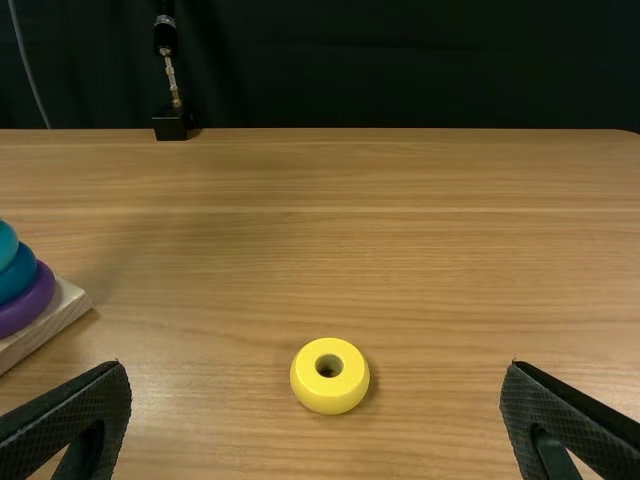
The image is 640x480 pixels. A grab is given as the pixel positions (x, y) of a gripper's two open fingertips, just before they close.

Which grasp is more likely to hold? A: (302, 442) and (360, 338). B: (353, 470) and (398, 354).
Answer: A

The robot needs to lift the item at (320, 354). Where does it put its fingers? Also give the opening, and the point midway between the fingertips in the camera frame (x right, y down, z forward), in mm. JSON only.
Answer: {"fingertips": [[274, 380], [385, 385]], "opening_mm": 70, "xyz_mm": [10, 90, 247]}

